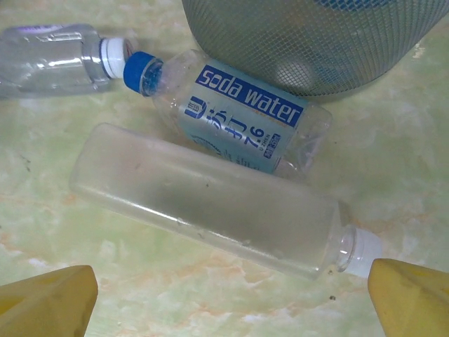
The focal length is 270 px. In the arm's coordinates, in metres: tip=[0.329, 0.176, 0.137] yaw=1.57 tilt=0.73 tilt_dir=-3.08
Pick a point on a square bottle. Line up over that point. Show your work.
Square bottle: pixel (210, 200)
Where the gripper would land: (240, 262)
Gap right in the picture ≈ -0.015 m
Gap up in the picture ≈ 0.038 m
Picture right, in the arm's axes = (cos(yaw), sin(yaw)) = (cos(1.57), sin(1.57)) = (0.001, 1.000)
Picture up, in the arm's axes = (-sin(yaw), cos(yaw)) = (-1.000, 0.001)
Move = gap right × picture right + gap up × picture up = -0.015 × (0.001, 1.000) + 0.038 × (-1.000, 0.001) = (-0.038, -0.015) m
Goal = tip + move = (0.329, 0.176) + (-0.038, -0.015) = (0.291, 0.161) m
Length of the move = √((-0.038)² + (-0.015)²) = 0.041 m
Lined up before moving (within 0.02 m)? 0.041 ≥ 0.02, so no
